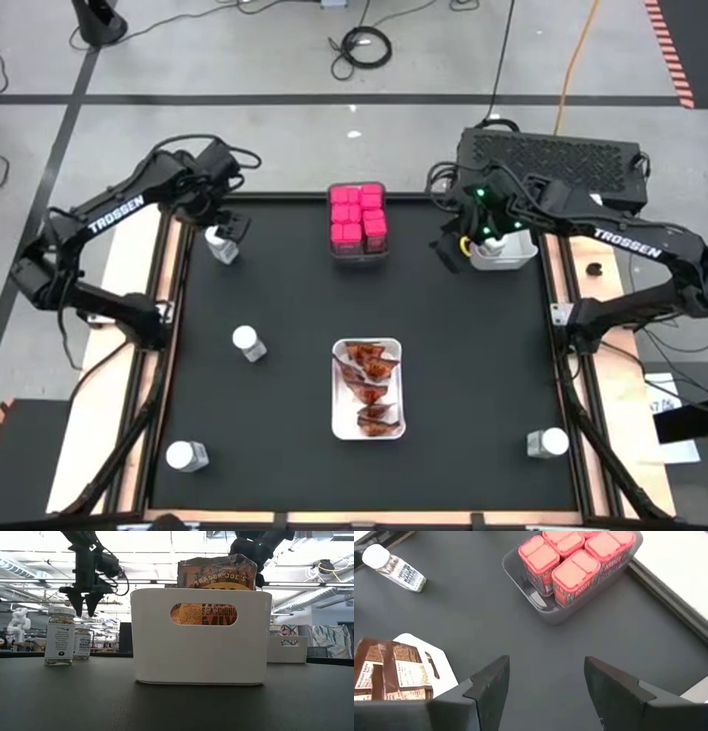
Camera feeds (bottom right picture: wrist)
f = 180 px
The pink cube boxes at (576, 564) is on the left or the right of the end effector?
right
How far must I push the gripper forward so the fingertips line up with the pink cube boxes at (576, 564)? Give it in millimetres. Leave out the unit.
189
